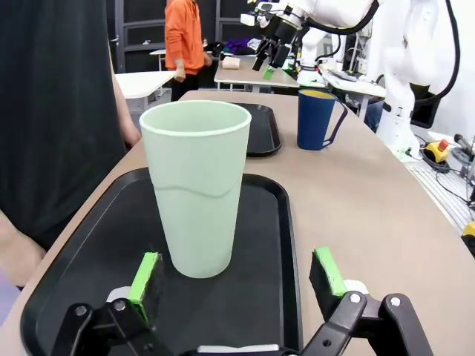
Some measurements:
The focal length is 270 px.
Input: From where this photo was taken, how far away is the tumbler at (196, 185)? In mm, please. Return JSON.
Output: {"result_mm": 191}
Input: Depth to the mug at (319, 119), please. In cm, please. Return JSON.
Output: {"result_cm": 50.7}
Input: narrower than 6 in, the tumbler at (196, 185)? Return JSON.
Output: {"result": true}
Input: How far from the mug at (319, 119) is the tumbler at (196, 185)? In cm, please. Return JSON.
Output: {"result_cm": 39.3}
